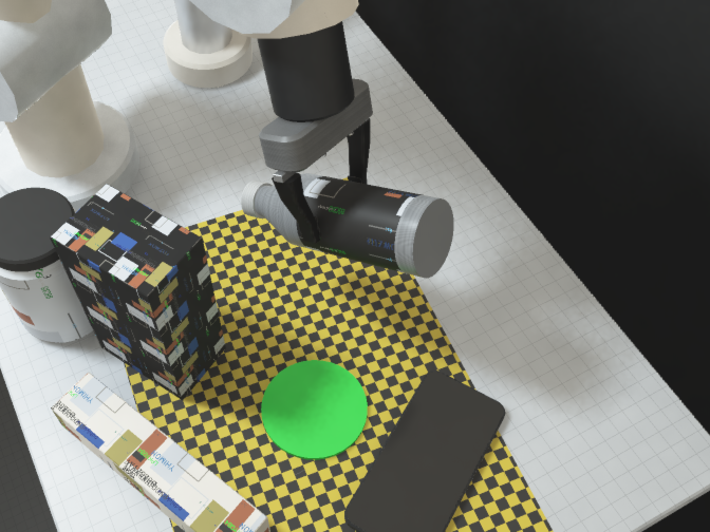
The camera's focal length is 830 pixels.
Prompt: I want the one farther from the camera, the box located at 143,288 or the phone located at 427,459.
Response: the phone

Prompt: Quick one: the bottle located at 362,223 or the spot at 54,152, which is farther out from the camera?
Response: the spot at 54,152

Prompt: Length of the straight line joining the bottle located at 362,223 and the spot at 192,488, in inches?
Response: 9.6 inches

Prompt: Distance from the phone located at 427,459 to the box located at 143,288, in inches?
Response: 10.8 inches

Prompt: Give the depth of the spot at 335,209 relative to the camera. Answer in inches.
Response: 24.2 inches

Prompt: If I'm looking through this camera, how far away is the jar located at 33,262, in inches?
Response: 25.4 inches

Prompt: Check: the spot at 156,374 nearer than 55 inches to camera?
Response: yes

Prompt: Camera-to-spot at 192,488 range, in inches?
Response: 25.1 inches

